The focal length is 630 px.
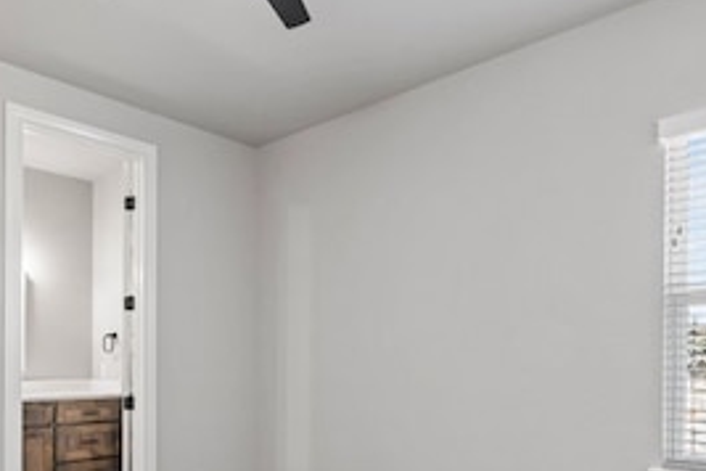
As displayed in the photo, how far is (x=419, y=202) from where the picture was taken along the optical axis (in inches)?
145

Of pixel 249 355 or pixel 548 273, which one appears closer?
pixel 548 273

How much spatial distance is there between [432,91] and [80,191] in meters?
3.50

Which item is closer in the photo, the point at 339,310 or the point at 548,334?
the point at 548,334

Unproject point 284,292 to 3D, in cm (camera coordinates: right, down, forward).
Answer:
(-50, 43, 433)

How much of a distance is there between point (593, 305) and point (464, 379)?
773 millimetres

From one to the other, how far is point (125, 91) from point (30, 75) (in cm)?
50

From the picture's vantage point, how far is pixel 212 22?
2984 millimetres

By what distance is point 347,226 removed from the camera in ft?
13.2

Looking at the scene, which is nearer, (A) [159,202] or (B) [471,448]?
(B) [471,448]

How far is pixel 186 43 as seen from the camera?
3.16 m

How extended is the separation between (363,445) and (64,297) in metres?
3.24

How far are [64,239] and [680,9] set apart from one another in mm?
4775

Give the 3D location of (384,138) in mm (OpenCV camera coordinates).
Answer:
(166, -528, 3912)

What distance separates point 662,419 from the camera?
2637 millimetres

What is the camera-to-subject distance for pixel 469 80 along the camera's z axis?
140 inches

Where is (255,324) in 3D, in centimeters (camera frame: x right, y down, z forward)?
(-72, 67, 444)

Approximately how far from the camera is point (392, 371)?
11.9ft

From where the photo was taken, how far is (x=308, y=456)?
395cm

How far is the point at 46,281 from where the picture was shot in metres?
5.32

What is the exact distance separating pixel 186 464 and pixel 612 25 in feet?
11.0
